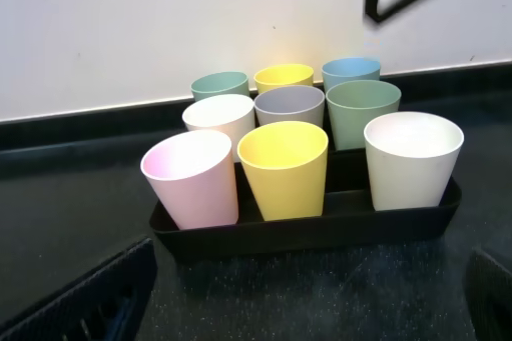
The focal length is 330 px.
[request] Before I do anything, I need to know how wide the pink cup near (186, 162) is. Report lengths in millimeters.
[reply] 67 millimeters.
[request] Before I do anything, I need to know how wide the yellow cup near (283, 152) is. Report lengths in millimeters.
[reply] 63 millimeters.
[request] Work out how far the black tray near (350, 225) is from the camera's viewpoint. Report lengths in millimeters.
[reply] 271 millimeters.
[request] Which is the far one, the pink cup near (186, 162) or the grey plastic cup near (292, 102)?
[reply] The grey plastic cup.
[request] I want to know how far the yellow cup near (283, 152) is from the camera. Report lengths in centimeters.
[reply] 30.9 centimeters.
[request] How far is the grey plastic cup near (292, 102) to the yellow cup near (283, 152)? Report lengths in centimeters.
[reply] 9.1 centimeters.
